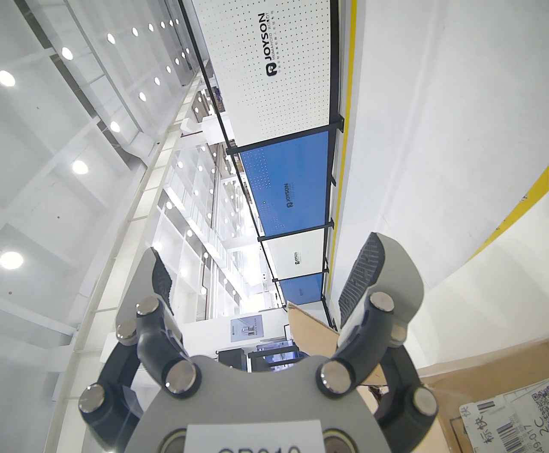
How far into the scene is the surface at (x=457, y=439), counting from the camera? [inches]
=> About 4.7 inches.
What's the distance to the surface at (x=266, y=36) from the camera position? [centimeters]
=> About 117.4 centimeters.
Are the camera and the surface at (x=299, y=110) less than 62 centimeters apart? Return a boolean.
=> False
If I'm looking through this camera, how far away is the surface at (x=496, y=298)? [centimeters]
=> About 22.1 centimeters.
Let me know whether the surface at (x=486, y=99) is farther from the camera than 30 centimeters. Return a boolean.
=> True
